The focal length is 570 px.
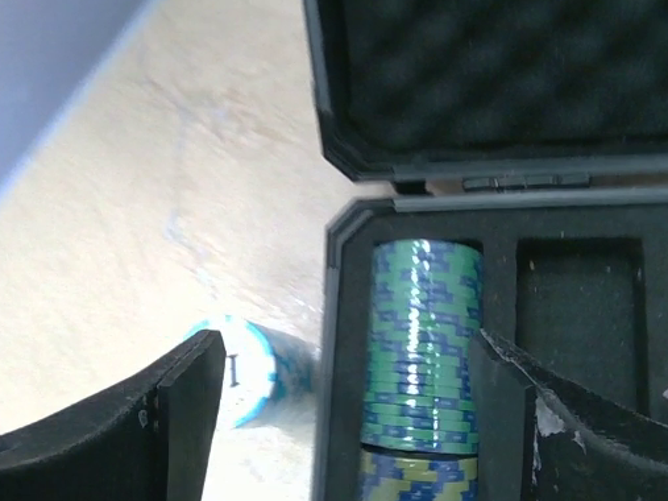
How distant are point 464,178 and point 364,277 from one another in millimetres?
51

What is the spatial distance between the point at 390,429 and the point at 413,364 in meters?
0.022

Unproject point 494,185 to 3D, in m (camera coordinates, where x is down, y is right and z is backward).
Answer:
(-0.023, 0.057, -0.202)

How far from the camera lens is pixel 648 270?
7.11 inches

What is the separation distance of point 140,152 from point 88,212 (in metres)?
0.044

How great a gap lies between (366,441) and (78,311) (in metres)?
0.196

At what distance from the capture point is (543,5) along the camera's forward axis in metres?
0.195

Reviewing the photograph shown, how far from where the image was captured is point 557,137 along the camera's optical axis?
20.5cm

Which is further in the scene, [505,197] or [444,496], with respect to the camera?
[505,197]

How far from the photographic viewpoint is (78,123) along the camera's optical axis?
0.343 m

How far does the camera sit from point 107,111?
1.112ft

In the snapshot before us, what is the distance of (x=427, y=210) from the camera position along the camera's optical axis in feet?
0.690

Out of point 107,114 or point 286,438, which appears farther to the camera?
point 107,114

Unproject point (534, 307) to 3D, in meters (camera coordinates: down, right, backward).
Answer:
(0.021, 0.074, -0.209)

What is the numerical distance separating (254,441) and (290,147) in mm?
145

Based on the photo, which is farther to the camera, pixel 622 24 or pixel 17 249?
pixel 17 249

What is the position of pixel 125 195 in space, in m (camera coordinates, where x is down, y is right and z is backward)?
(-0.030, -0.114, -0.319)

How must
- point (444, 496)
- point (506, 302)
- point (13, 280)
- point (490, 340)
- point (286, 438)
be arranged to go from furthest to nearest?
point (13, 280) > point (286, 438) > point (506, 302) > point (444, 496) > point (490, 340)

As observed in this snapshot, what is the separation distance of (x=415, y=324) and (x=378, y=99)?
0.089 meters

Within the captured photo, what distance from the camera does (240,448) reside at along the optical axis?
0.262 m

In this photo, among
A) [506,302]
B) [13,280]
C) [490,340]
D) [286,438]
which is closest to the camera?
[490,340]

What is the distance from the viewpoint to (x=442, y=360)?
18.1 cm

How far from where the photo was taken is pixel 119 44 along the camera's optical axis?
1.157 feet
